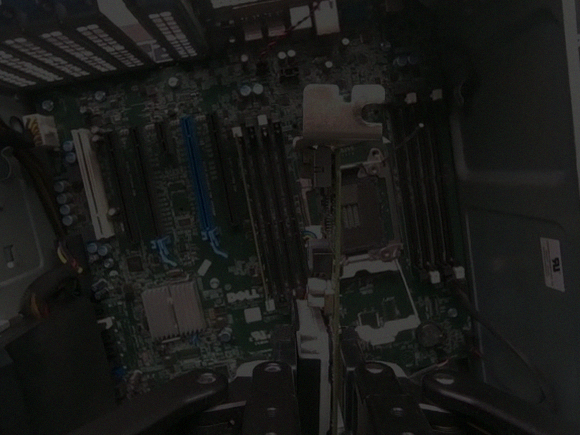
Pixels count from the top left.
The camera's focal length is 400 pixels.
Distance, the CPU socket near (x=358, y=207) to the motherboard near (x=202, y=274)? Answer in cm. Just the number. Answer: 13.9
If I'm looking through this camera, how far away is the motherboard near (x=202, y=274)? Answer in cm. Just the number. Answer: 32.9
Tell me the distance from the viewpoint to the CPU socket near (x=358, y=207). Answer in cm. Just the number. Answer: 32.6
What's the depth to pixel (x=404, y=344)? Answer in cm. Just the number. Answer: 34.3
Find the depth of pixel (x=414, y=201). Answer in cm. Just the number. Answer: 32.7
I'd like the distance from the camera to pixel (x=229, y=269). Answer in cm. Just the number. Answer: 32.9
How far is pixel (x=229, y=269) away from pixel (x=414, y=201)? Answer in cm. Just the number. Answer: 16.3
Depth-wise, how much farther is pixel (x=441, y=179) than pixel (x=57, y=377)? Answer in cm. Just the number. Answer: 7.7
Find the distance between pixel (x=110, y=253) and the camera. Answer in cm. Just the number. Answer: 32.5
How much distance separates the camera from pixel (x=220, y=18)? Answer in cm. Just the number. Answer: 28.6
